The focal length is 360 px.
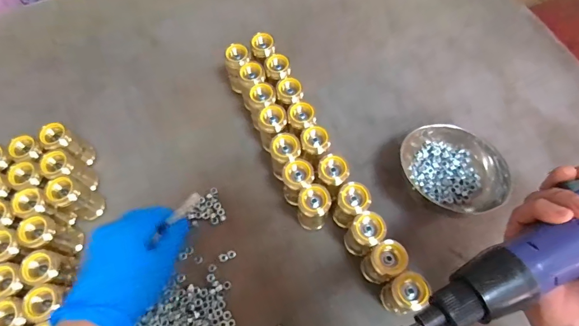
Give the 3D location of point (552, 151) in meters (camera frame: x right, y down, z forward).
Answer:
(0.307, -0.013, 0.415)

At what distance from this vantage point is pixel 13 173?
14.14 inches

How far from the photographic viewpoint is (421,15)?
0.486 meters

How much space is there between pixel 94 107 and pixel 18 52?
139mm

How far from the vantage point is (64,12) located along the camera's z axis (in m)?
0.487

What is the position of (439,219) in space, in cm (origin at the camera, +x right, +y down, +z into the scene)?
(16.1, 6.1, 38.2)

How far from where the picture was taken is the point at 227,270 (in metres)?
0.371

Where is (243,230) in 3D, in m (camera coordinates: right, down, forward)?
(-0.050, 0.073, 0.388)

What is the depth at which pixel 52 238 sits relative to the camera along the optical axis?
0.348m

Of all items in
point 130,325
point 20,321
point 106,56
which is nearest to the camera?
point 130,325

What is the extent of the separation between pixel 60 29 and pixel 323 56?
1.153 feet

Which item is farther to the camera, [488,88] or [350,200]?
[488,88]

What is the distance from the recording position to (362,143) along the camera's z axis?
1.386 ft

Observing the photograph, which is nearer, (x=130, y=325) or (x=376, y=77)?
(x=130, y=325)

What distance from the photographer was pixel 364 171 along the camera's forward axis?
0.413m

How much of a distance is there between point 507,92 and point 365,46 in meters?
0.184

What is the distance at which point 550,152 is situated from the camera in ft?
1.357

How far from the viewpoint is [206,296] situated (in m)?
0.362

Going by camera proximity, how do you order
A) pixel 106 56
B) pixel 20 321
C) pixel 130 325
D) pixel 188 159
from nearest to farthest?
pixel 130 325 → pixel 20 321 → pixel 188 159 → pixel 106 56

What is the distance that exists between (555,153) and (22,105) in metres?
0.659

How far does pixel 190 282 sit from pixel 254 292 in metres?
0.067

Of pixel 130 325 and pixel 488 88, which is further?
pixel 488 88

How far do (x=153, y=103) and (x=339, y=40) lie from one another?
0.251m
